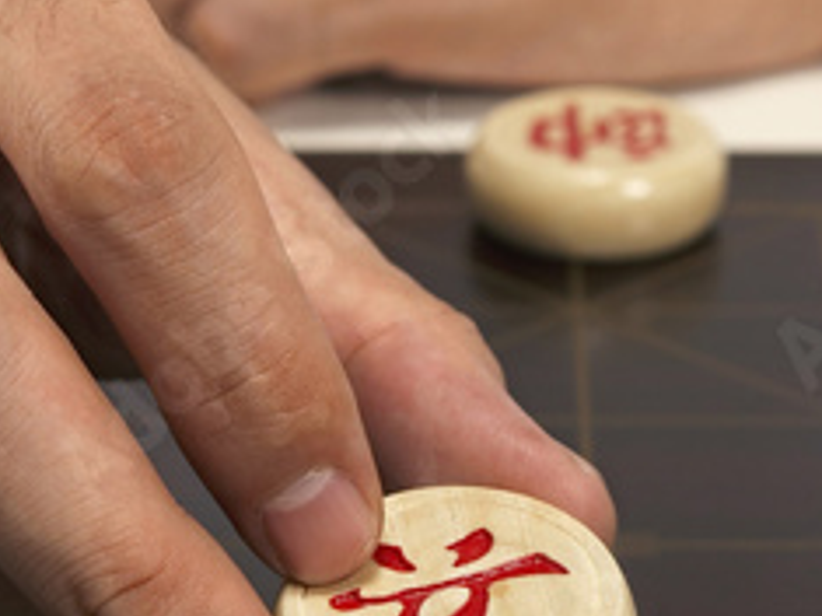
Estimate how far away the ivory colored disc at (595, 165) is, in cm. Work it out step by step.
Endpoints: (464, 175), (727, 175)
Physical size ≈ 3.9 cm
Apparent size = 727 - 464 = 263 px
Focal length ≈ 4110 px
Distance from the camera = focal length × physical size / apparent size = 4110 × 3.9 / 263 = 60.9 cm
